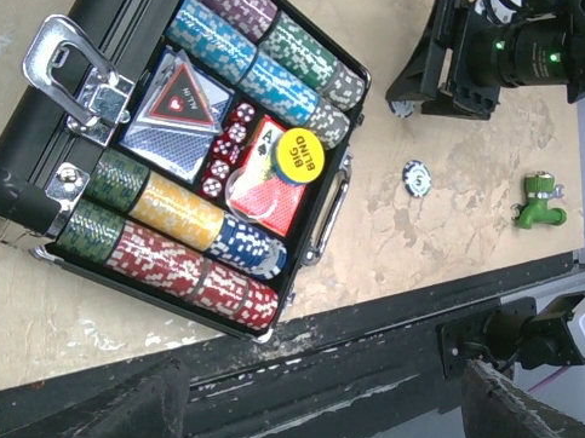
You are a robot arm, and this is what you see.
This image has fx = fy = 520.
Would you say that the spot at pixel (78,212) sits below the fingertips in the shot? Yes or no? No
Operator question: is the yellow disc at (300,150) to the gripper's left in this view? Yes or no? Yes
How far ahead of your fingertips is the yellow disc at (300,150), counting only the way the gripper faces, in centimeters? 33cm
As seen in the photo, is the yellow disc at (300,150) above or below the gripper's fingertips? Above
